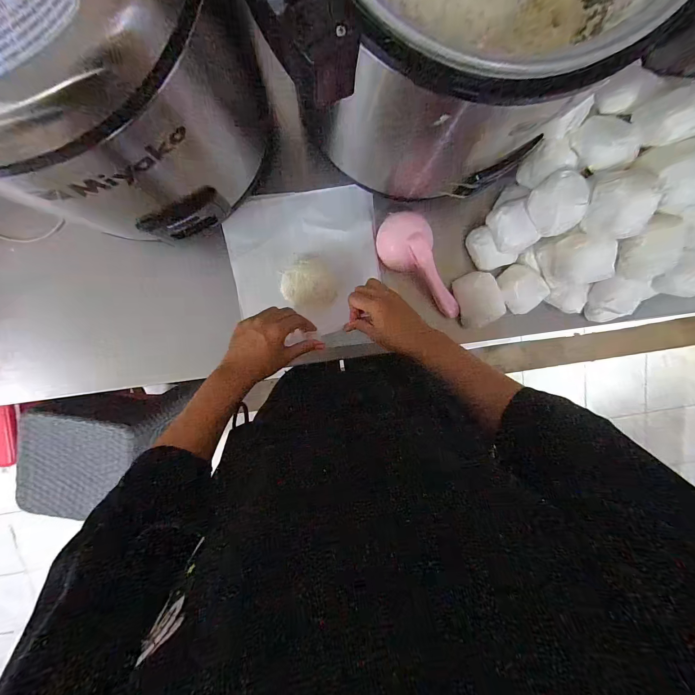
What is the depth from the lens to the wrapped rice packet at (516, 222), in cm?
53.2
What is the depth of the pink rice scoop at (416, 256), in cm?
53.3
